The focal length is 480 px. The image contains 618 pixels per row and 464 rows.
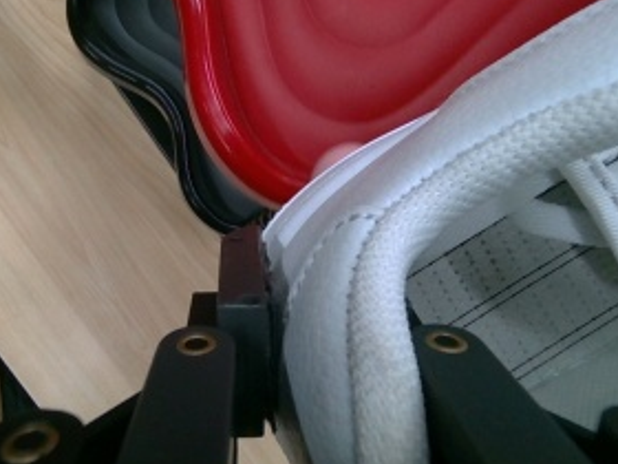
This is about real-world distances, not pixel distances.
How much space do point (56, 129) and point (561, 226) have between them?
0.47 metres

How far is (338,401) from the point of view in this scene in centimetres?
7.1

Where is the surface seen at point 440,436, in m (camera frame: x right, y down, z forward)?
(0.017, 0.027, 0.065)

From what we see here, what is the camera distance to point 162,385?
6.3 centimetres

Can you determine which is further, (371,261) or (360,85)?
(360,85)

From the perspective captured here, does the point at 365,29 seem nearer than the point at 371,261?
No

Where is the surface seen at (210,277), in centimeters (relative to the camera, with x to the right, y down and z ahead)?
(-10.4, 4.8, 49.8)

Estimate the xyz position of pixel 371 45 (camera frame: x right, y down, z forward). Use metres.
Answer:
(0.025, -0.077, 0.203)

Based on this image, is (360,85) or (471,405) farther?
(360,85)

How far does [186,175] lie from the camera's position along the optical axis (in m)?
0.40

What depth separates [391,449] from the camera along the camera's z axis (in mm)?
66

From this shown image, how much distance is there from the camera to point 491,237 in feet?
0.51

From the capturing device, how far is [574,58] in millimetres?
73

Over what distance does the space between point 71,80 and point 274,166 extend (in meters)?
0.37

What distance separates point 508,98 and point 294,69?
0.14 metres

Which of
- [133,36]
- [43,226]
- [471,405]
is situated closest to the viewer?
[471,405]

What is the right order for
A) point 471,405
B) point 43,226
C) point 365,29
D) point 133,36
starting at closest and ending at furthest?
point 471,405
point 365,29
point 133,36
point 43,226

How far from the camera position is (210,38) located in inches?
7.86

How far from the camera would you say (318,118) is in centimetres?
20.9

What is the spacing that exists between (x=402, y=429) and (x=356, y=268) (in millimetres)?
24

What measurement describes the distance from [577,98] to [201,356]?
0.213 feet

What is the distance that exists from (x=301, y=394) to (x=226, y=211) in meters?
0.34

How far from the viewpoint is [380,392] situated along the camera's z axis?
0.224 feet
